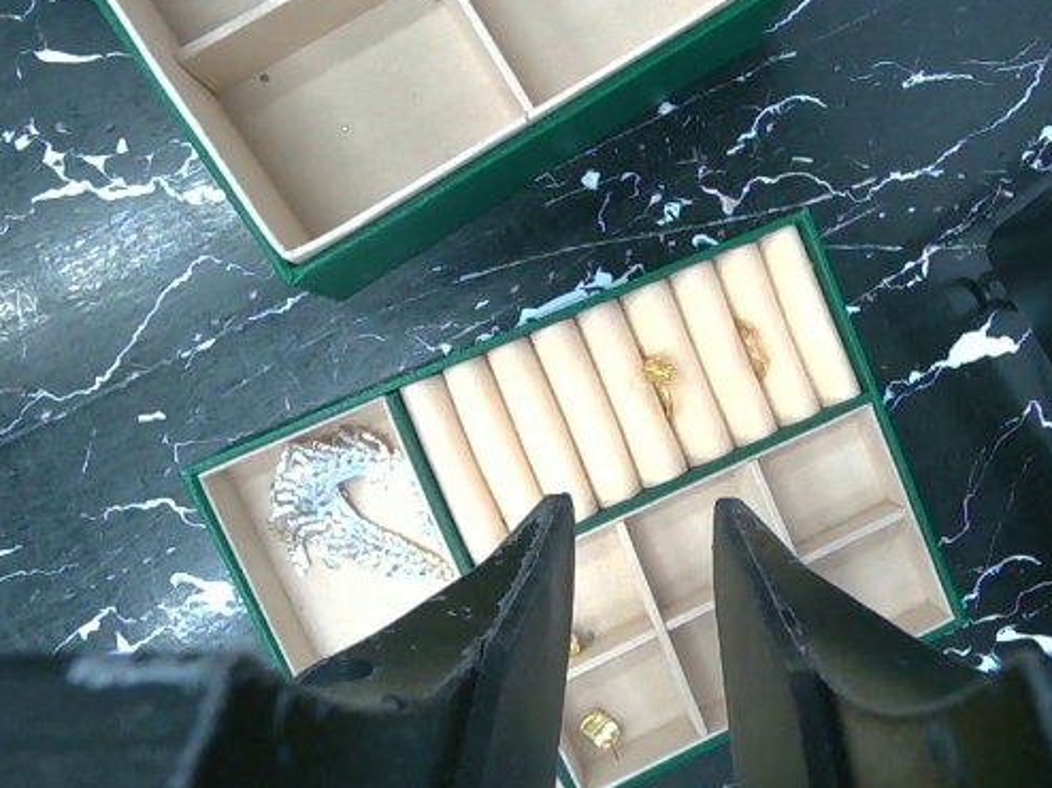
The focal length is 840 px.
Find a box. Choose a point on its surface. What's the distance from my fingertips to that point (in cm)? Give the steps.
Where the fingertips would meet: at (641, 514), depth ≈ 14.9 cm
Box: at (763, 416), depth ≈ 28.0 cm
Ahead = object depth - fingertip depth = 28.0 - 14.9 = 13.1 cm
Right of the fingertips ≈ 3.9 cm
Down from the fingertips ≈ -1.6 cm
Total distance = √(ahead² + right² + down²) = √(13.1² + 3.9² + (-1.6)²) = 13.8 cm
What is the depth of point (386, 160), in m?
0.27
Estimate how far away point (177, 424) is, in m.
0.27
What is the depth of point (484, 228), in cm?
28.5
